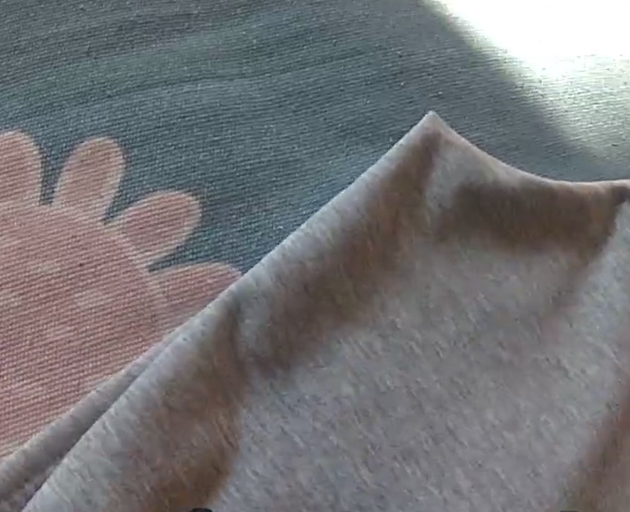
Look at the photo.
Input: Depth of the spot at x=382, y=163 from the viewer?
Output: approx. 19.4 centimeters
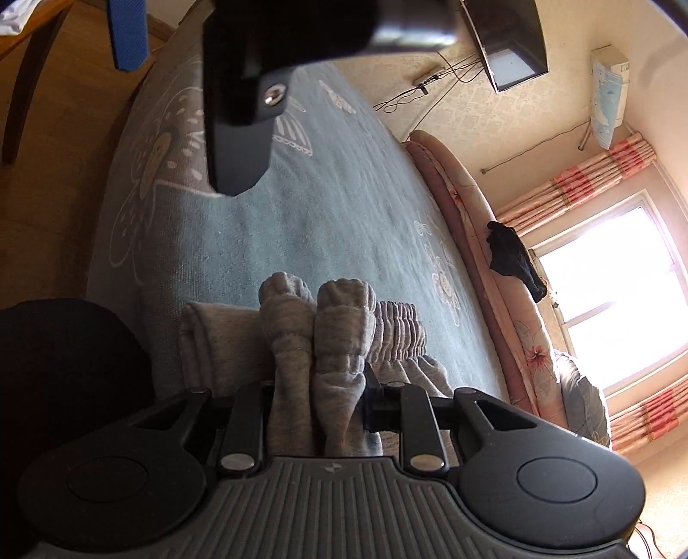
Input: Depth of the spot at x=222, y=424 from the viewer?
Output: approx. 8.8 centimeters
